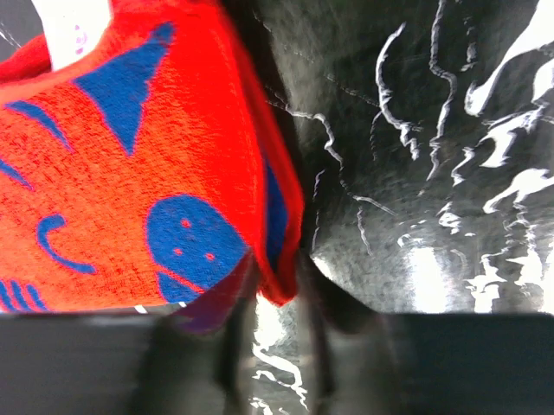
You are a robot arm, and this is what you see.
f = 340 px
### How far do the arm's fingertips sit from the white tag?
0.111 m in a straight line.

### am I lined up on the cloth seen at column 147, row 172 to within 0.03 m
no

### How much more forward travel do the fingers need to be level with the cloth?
0.020 m or so.

